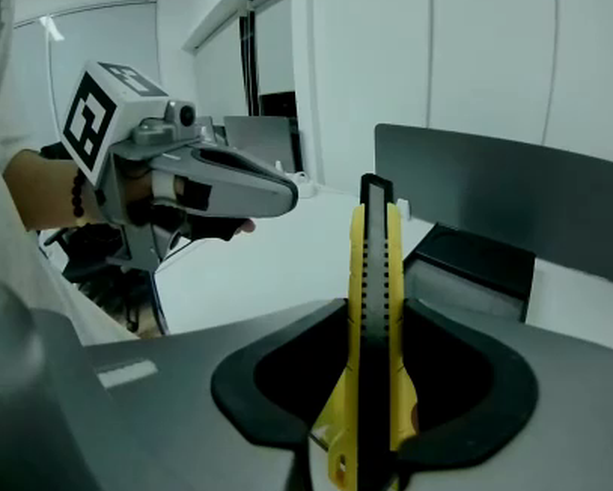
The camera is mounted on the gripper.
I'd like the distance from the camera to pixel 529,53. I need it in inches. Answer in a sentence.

In camera coordinates, pixel 529,53 has a depth of 8.2 in.

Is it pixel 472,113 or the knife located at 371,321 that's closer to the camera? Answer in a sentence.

Looking at pixel 472,113 and the knife located at 371,321, the camera sits closer to the knife located at 371,321.

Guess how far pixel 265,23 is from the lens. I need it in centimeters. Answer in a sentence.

Pixel 265,23 lies at roughly 101.6 cm from the camera.

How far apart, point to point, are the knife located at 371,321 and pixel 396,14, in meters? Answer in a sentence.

As the crow flies, the knife located at 371,321 to pixel 396,14 is 0.718 m.

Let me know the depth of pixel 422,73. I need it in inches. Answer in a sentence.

Relative to the camera, pixel 422,73 sits at a depth of 16.6 in.

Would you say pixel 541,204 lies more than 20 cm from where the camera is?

yes

